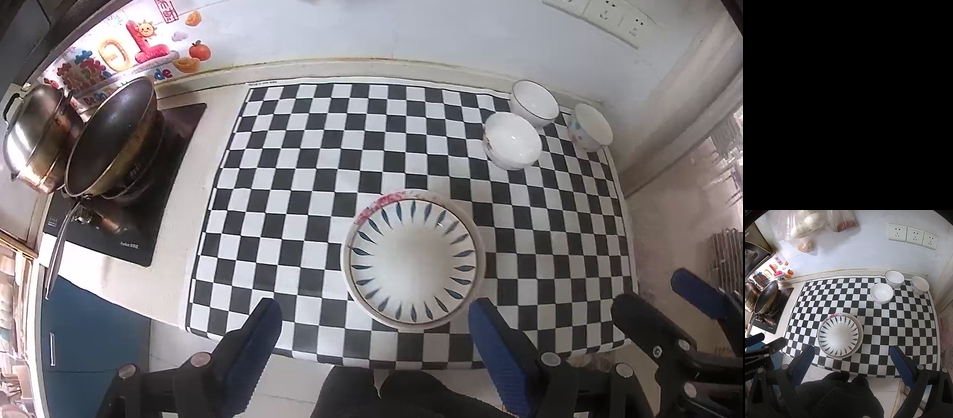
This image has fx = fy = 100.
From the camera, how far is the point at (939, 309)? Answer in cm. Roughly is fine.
45 cm
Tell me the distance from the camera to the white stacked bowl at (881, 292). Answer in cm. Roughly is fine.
51 cm
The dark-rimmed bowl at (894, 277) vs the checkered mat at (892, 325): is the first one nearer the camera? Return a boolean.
false
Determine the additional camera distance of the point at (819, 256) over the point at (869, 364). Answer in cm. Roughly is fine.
16 cm
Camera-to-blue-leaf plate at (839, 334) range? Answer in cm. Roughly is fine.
45 cm
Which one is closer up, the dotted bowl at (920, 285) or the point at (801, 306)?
the dotted bowl at (920, 285)
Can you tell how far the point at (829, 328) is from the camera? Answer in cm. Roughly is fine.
46 cm
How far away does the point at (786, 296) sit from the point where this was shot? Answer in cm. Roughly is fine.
71 cm
